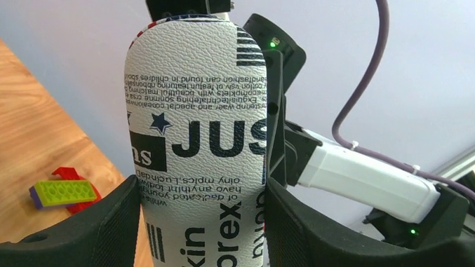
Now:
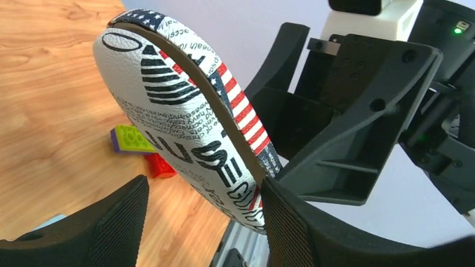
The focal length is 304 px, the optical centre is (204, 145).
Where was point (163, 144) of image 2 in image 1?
moved
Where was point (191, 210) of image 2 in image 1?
hidden
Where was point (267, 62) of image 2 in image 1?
hidden
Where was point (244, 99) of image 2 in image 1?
moved
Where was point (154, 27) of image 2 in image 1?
moved
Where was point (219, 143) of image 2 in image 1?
moved
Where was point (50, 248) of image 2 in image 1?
on the gripper
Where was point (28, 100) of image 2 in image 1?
out of view
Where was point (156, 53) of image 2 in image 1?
moved
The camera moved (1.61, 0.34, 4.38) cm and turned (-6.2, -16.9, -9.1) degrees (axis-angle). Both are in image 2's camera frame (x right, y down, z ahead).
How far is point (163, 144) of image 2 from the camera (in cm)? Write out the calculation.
In image 1: it moved, so can't triangulate
Depth by eye ≈ 13.6 cm
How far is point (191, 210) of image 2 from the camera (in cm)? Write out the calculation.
In image 1: hidden, so can't triangulate
Depth by eye ≈ 47.4 cm
